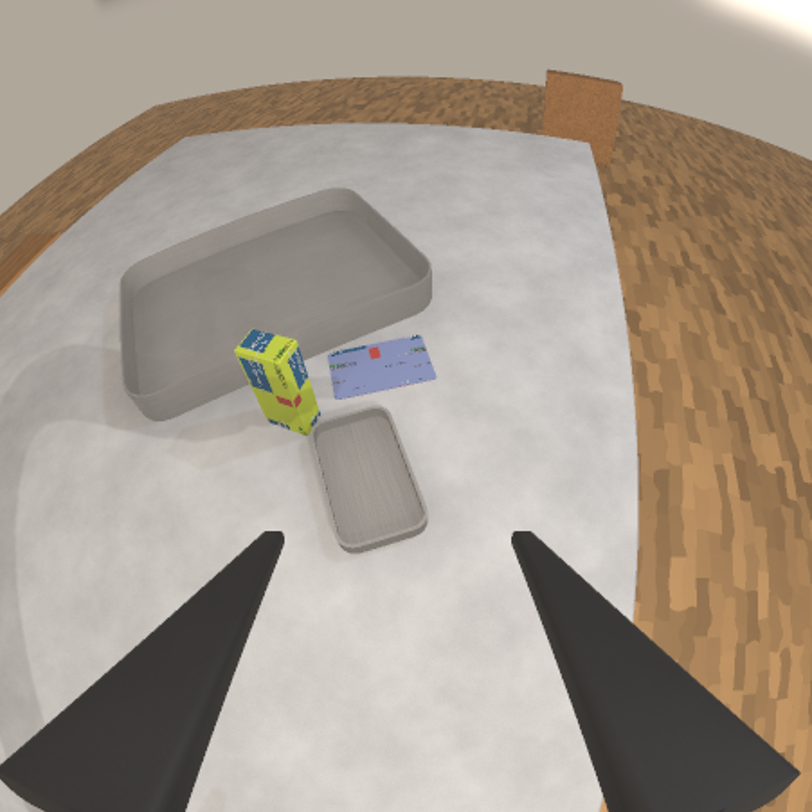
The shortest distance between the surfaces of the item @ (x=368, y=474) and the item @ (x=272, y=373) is 0.6 centimetres.
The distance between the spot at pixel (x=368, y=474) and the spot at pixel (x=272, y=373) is 9.8 centimetres.
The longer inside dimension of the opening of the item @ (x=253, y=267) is 30.3 centimetres.
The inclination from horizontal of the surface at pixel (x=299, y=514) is 0°.
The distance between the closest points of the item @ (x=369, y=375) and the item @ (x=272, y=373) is 1.9 centimetres.
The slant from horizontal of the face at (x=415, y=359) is 0°.
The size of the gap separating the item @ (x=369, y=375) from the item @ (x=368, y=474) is 2.3 centimetres.
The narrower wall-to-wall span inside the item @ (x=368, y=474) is 5.8 centimetres.
